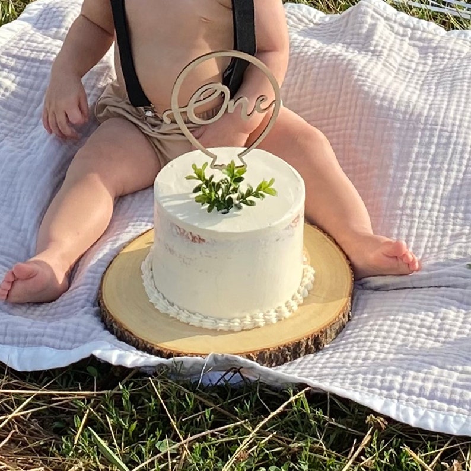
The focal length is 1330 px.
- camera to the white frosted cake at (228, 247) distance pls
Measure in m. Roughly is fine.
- 1.3m
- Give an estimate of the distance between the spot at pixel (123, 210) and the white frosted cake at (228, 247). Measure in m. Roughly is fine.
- 0.3m
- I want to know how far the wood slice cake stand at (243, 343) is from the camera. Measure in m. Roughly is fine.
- 1.4m
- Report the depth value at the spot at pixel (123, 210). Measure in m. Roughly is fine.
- 1.6m
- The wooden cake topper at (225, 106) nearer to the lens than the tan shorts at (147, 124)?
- yes
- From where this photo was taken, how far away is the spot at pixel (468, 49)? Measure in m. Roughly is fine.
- 1.8m
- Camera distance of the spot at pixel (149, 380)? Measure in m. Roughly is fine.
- 1.3m
